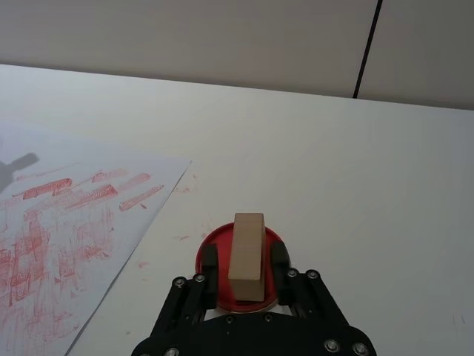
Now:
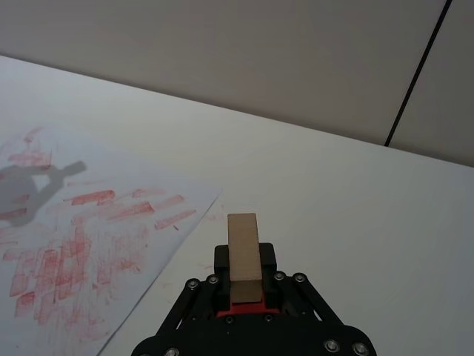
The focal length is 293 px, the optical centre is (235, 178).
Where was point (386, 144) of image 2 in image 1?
[355, 96]
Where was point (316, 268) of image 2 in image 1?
[299, 225]
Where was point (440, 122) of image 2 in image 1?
[404, 65]
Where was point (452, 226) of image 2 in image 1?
[429, 165]
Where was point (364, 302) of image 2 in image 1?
[352, 250]
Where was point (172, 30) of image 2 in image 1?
out of view
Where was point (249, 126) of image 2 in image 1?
[212, 96]
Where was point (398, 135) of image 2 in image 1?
[363, 86]
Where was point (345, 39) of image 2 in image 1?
out of view
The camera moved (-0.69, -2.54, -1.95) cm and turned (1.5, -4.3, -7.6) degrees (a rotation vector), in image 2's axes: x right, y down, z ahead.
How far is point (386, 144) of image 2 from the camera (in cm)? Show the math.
In image 1: (355, 96)
Lens distortion: small
Without the rotation = (355, 96) rotated by (-1.5, 4.3, 7.6) degrees = (390, 120)
Disparity in y = 120 − 144 = -24 px
Pixels from centre = 120 − 178 = -58 px
Depth = (focal length × move down − pixels from centre × move ahead) / disparity = (293 × (-2.54) − (-58) × (-1.95)) / (-24) = (-744.22 − 113.1) / (-24) = -857.32 / (-24) = 35.7 cm
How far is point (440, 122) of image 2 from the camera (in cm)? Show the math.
In image 1: (404, 65)
Lens distortion: small
Without the rotation = (404, 65) rotated by (-1.5, 4.3, 7.6) degrees = (447, 94)
Disparity in y = 94 − 122 = -28 px
Pixels from centre = 94 − 178 = -84 px
Depth = (focal length × move down − pixels from centre × move ahead) / disparity = (293 × (-2.54) − (-84) × (-1.95)) / (-28) = (-744.22 − 163.8) / (-28) = -908.02 / (-28) = 32.4 cm
